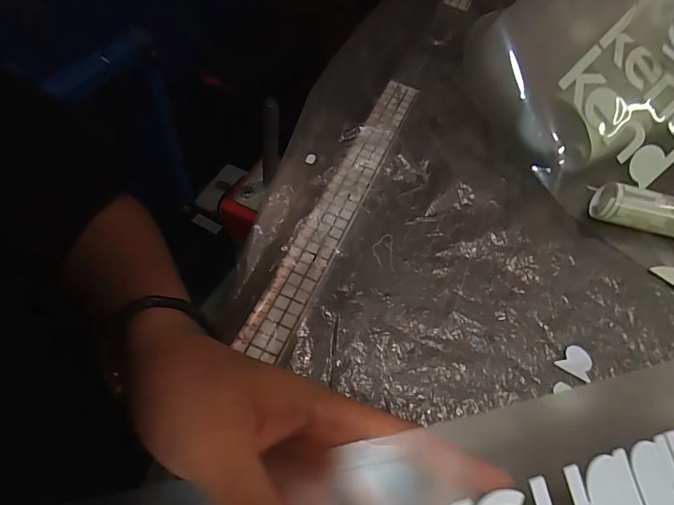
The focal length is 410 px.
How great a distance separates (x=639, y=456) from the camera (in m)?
0.194

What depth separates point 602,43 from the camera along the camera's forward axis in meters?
0.335

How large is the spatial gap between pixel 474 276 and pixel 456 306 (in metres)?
0.030

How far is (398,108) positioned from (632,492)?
1.089 ft

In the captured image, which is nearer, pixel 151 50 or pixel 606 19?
pixel 606 19

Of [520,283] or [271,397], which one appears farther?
[520,283]

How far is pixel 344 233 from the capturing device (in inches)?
12.14

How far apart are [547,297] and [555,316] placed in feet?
0.047

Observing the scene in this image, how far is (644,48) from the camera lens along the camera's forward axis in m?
0.342

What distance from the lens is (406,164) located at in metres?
0.349

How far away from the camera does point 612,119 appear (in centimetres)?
33.8

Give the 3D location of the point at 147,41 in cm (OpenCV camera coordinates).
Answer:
(-37.3, -41.1, 82.0)

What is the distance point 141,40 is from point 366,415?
900 mm

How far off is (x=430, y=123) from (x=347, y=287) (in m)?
0.186

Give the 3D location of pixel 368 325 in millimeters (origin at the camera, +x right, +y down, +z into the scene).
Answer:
(21, 49, 268)

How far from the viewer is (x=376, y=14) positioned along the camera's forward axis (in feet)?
1.601

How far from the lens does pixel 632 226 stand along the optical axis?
32.6 cm

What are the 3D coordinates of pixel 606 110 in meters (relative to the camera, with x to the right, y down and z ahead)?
(0.213, -0.111, 0.336)

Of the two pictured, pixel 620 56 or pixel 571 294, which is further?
pixel 620 56

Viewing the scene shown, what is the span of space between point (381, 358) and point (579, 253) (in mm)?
185

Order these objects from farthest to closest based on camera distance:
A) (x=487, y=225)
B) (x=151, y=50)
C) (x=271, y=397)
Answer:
(x=151, y=50)
(x=487, y=225)
(x=271, y=397)

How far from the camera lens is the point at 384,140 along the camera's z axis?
1.182 ft

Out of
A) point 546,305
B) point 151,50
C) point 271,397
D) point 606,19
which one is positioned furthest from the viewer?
point 151,50
